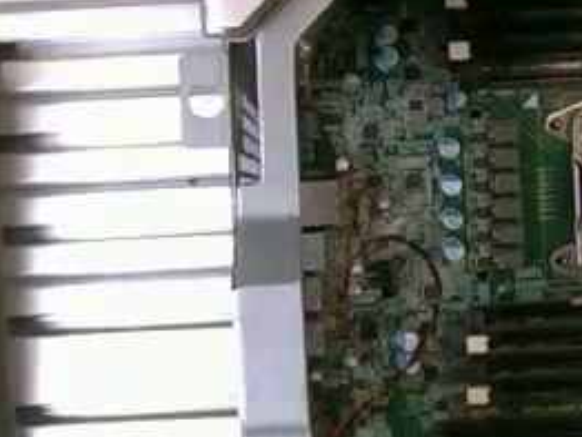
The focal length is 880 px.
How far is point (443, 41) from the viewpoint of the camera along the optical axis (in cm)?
35.4

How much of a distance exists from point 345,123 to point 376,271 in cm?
6.2

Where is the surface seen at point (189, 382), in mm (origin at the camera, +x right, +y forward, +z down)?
(-44, 380, 71)

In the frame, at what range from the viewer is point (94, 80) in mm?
380

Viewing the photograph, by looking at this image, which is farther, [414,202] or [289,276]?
[414,202]

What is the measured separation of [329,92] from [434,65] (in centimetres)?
4.4

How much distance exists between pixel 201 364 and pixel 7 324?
86 millimetres

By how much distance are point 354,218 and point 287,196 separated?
136 millimetres

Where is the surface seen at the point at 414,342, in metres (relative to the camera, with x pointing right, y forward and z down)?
(0.050, 0.349, 0.050)

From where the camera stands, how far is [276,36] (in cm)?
22.5

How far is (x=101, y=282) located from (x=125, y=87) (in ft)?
0.28

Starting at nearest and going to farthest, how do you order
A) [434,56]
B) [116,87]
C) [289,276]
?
[289,276] < [434,56] < [116,87]

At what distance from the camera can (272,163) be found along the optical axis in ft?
0.74

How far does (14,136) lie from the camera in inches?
15.09

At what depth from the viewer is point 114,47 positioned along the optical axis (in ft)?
1.24

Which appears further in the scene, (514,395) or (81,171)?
(81,171)

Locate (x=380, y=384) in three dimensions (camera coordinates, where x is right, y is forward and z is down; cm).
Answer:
(3.7, 35.9, 6.9)

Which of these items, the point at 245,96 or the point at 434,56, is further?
the point at 434,56

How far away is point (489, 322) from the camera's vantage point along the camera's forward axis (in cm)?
35.2

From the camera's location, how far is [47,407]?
1.263ft

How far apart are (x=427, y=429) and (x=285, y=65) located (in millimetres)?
193

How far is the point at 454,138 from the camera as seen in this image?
1.168ft

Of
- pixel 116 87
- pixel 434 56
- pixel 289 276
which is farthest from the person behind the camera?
pixel 116 87
